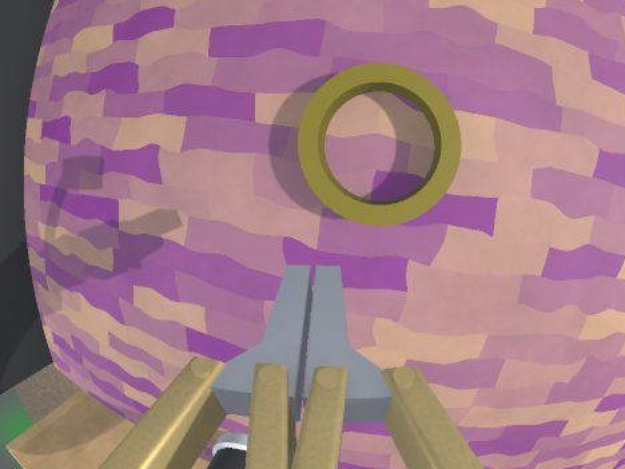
How far is pixel (403,106) away from pixel (176,275)?
A: 45 centimetres
B: 23 centimetres
B

How far does the camera sit from pixel (560,146)?
A: 31 centimetres
B: 16 centimetres
B

I want to know how far pixel (176,275) is from the camera.
A: 26 centimetres
B: 14 centimetres
C: 47 centimetres
D: 85 centimetres
A

distance from camera to pixel (60,130)?
A: 26 centimetres
B: 54 centimetres
C: 111 centimetres
A

What's the distance from my viewpoint to pixel (403,106)?
A: 29 centimetres
B: 12 centimetres
C: 8 centimetres
D: 19 centimetres
D

I want to know how far pixel (383,436) is from the camera.
A: 45 centimetres
B: 25 centimetres
B

